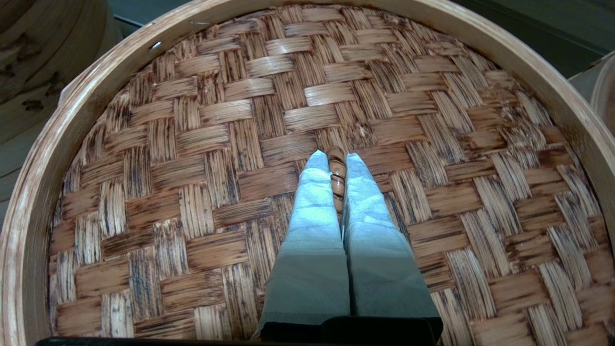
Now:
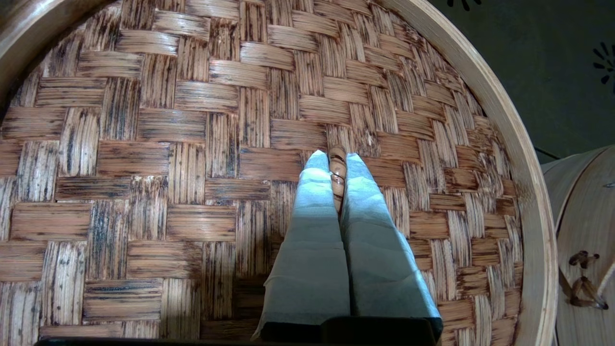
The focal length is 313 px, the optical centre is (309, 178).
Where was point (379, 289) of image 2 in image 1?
on the gripper
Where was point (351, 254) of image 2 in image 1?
on the gripper
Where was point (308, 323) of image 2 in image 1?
on the gripper
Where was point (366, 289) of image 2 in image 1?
on the gripper
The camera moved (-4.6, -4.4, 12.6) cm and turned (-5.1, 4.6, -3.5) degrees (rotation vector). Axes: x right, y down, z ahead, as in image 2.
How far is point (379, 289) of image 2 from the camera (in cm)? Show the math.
In image 1: it moves with the camera, so can't triangulate
Depth ~ 7.7 cm
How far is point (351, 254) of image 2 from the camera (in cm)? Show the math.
In image 1: it moves with the camera, so can't triangulate
Depth ~ 8.6 cm
